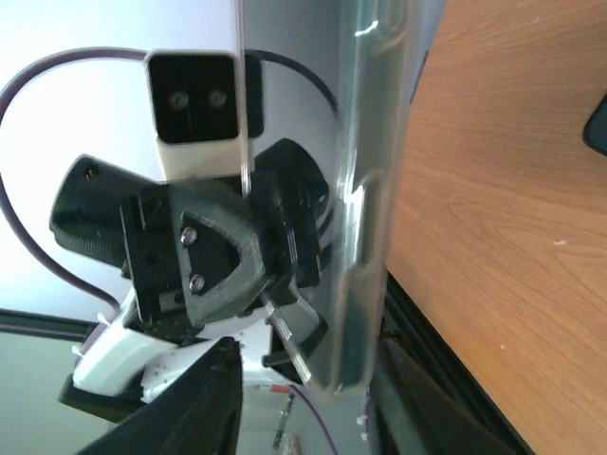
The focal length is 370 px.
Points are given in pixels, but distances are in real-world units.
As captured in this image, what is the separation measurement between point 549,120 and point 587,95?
0.103 feet

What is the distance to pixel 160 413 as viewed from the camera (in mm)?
60

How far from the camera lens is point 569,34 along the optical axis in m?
0.294

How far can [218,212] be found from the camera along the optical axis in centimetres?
13.1

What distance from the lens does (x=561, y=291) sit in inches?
10.00

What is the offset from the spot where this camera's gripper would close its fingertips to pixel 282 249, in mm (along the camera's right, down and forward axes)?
(-8, -25, 21)

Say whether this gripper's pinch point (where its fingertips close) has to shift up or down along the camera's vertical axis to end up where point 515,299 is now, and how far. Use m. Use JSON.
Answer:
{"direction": "down", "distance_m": 0.026}

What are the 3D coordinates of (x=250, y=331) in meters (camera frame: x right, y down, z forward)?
(-0.058, 0.117, 0.409)

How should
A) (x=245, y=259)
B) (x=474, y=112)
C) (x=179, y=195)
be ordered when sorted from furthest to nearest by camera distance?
(x=474, y=112)
(x=179, y=195)
(x=245, y=259)

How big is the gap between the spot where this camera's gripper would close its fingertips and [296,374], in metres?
0.302

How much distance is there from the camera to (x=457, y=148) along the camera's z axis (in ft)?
1.359

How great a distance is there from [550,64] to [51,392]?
1.078 m

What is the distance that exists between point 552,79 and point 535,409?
255 millimetres

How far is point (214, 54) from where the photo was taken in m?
0.168

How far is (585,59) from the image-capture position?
27.4cm

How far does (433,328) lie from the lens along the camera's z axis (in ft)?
1.285

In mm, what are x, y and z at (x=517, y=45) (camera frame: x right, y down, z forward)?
(205, -172, 352)

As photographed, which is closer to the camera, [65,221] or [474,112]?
[65,221]

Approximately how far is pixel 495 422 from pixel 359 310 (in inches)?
11.29

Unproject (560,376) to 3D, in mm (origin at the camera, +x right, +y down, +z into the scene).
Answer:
(170, 100, 242)

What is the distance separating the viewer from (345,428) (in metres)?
0.516

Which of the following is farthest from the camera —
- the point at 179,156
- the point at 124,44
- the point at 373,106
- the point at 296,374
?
the point at 124,44

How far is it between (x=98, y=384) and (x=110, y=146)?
358 mm

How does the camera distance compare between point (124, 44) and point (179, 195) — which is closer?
point (179, 195)

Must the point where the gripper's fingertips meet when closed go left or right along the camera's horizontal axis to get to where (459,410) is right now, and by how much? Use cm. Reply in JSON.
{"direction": "right", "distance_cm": 2.4}

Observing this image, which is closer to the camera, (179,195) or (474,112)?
(179,195)

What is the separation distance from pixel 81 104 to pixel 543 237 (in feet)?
2.035
